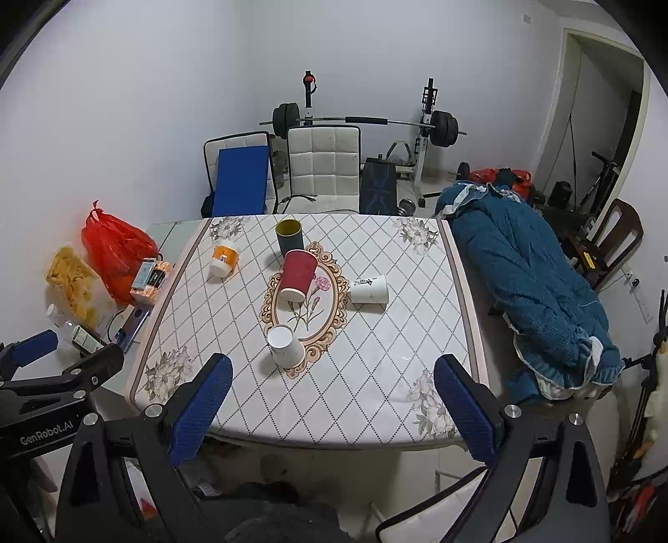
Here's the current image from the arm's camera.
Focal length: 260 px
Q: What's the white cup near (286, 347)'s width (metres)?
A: about 0.063 metres
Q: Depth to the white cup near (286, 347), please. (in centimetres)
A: about 49.3 centimetres
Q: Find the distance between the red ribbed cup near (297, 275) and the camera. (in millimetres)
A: about 609 millimetres
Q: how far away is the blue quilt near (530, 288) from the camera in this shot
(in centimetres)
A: about 101.5 centimetres
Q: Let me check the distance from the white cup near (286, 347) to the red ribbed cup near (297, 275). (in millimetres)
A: about 187 millimetres
